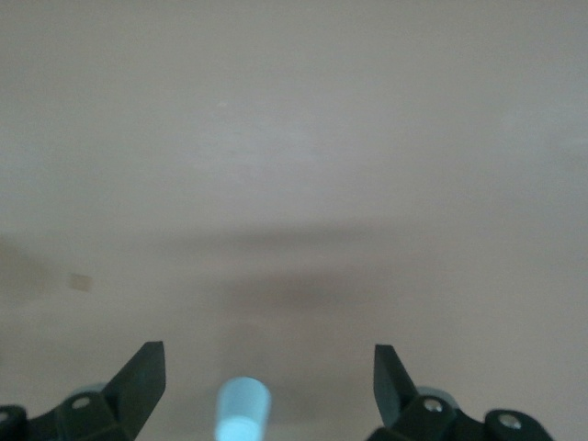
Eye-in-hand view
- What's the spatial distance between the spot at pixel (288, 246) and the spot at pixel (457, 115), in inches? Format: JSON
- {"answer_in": 12.3}
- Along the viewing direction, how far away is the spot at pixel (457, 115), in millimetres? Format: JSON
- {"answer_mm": 517}
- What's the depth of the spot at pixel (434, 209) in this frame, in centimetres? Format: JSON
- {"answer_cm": 53.0}
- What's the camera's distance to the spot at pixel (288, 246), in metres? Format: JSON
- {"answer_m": 0.523}
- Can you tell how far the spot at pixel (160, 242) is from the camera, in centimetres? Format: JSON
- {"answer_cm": 51.0}
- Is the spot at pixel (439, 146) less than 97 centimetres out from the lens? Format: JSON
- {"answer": true}
